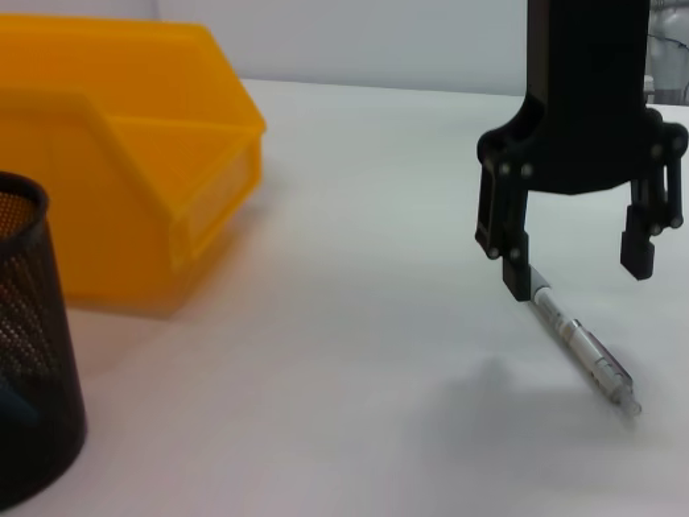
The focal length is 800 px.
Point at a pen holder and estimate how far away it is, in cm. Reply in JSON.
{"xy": [33, 346], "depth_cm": 29.0}
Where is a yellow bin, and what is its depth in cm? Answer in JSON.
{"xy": [119, 148], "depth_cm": 37.4}
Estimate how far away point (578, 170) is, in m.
0.31
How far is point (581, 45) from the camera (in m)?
0.29
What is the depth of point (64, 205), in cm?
39.3
